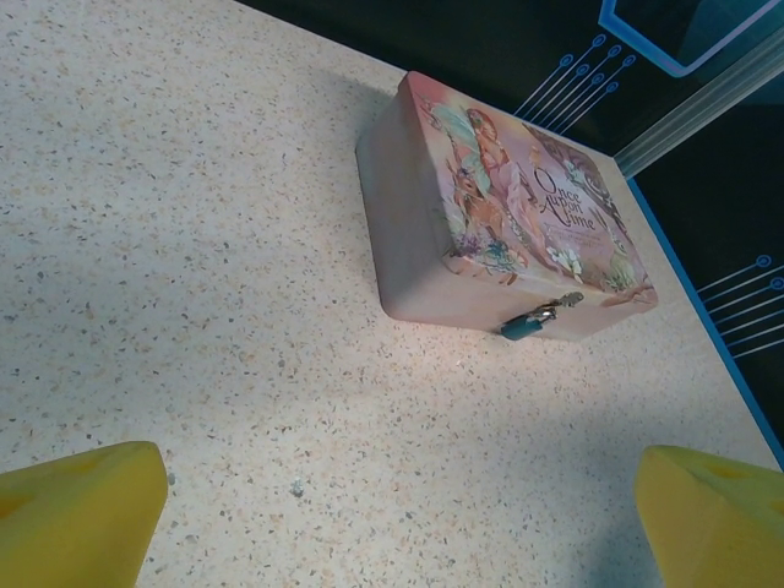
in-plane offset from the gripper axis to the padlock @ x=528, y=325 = right 10.2 cm, then down 12.1 cm
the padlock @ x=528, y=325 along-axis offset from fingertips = 26.0 cm
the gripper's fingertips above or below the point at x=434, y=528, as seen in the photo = above
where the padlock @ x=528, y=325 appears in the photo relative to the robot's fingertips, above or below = above
